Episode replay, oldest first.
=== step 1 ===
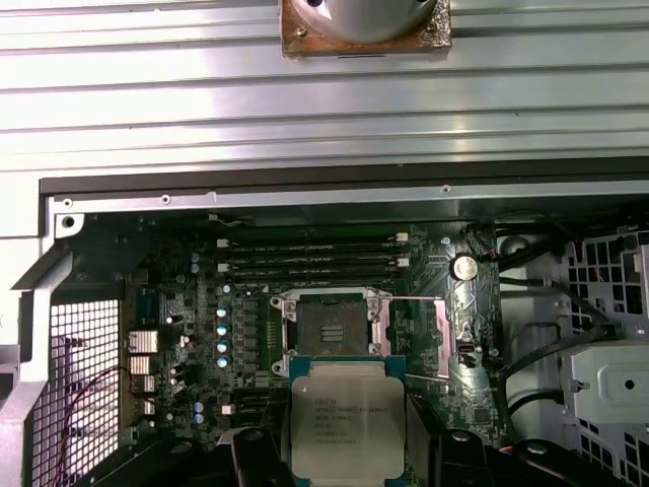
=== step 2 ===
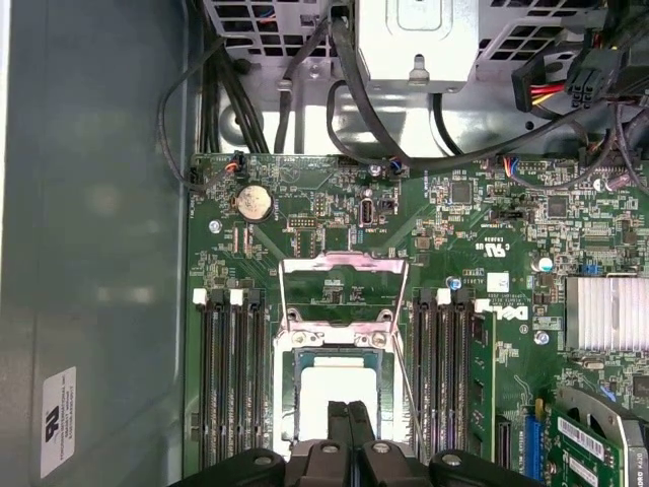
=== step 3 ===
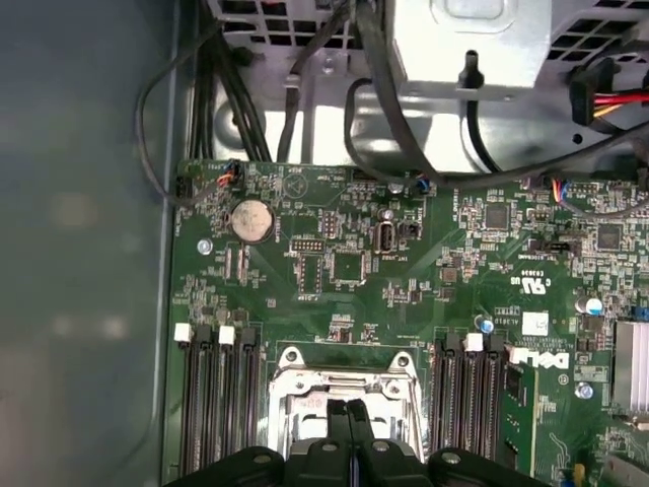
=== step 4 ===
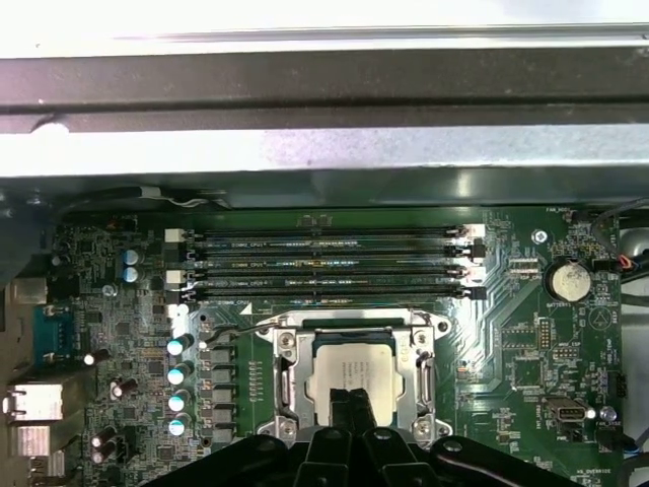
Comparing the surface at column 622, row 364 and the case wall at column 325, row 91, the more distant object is the surface at column 622, row 364.
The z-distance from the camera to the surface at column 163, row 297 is 21 cm.
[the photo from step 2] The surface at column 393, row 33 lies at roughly 16 cm from the camera.
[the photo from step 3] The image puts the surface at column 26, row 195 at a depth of 11 cm.
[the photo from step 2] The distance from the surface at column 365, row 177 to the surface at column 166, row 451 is 19 cm.
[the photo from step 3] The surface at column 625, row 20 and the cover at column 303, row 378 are 22 cm apart.
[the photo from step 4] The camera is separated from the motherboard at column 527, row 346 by 21 cm.
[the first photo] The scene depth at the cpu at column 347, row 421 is 15 cm.
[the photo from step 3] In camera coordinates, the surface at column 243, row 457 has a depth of 10 cm.
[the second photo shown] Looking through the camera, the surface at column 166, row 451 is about 22 cm away.
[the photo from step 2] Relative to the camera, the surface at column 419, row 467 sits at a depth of 10 cm.
